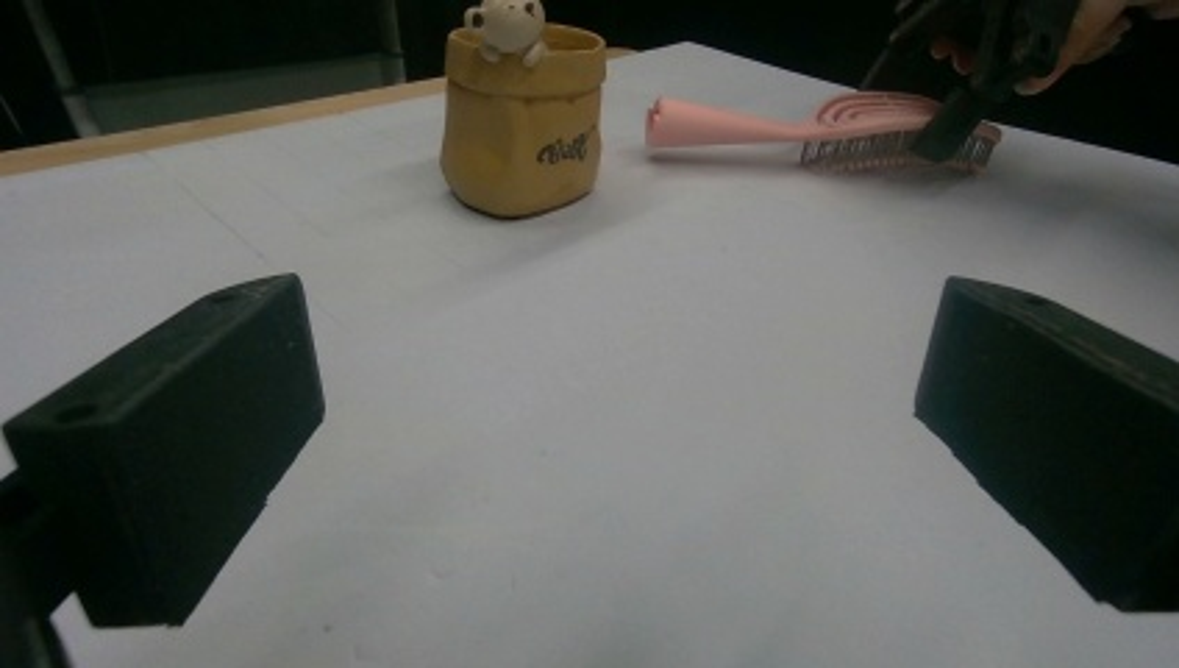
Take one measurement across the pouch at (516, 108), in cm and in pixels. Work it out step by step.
Real span ≈ 7.5 cm
Edges: (445, 105), (598, 113)
Span in pixels = √((598 − 445)² + (113 − 105)²) = 153 px
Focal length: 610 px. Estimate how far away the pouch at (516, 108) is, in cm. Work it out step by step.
Distance = focal length × real span ÷ span in pixels = 610 × 7.5 ÷ 153 = 29.9 cm
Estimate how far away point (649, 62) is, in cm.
58.5
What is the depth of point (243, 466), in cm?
6.9
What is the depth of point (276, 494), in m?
0.166
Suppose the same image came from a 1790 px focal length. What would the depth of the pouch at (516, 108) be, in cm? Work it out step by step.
Distance = focal length × real span ÷ span in pixels = 1790 × 7.5 ÷ 153 = 87.7 cm
